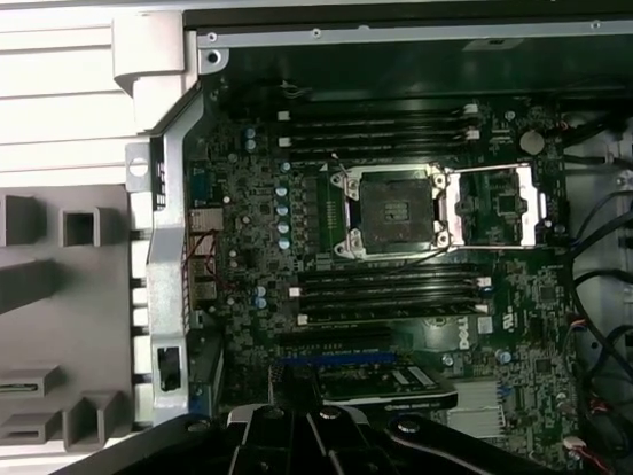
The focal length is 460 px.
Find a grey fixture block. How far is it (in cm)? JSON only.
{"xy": [22, 428], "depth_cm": 34.4}
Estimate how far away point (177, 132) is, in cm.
22.8
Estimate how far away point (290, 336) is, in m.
0.359
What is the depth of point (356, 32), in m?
0.216
